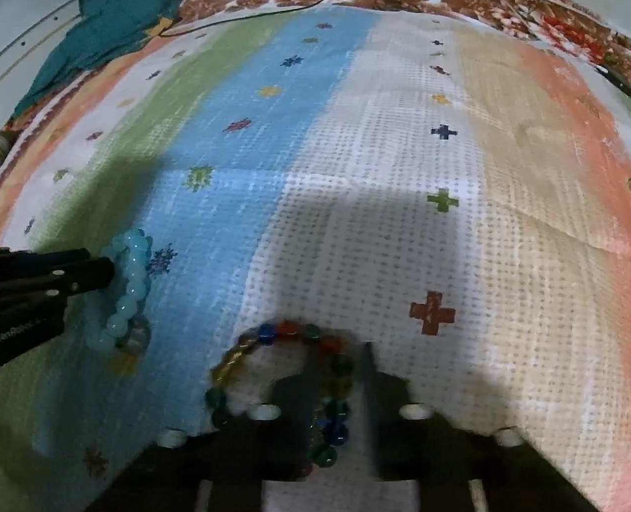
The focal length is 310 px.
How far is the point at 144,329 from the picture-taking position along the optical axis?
5.33 inches

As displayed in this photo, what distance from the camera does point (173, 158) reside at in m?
0.200

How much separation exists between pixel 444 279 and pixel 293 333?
69 millimetres

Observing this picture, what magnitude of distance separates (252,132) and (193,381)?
0.534ft

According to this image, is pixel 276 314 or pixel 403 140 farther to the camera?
pixel 403 140

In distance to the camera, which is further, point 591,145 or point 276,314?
point 591,145

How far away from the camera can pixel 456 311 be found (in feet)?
0.386

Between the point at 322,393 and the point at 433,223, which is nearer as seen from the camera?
the point at 322,393

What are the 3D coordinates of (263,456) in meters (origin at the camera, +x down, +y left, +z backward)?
(0.048, 0.014, -0.062)

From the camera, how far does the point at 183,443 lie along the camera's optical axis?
0.062m

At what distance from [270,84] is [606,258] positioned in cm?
28.4

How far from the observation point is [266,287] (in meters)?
0.136

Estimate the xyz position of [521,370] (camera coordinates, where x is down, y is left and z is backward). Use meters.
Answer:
(0.047, -0.086, -0.100)

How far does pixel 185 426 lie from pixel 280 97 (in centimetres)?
23.1

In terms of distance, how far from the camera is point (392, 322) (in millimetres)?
120

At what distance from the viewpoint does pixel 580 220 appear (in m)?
0.133

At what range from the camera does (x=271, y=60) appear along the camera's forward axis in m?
0.269

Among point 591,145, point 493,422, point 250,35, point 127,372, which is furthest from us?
point 250,35

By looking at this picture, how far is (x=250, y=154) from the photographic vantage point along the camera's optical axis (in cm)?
18.6

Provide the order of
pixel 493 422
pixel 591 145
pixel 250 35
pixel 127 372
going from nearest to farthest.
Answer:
pixel 493 422 < pixel 127 372 < pixel 591 145 < pixel 250 35

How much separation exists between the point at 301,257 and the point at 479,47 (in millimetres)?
364

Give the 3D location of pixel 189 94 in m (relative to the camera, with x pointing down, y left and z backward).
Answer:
(-0.160, 0.127, -0.254)

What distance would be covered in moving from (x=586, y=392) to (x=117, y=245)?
265 millimetres
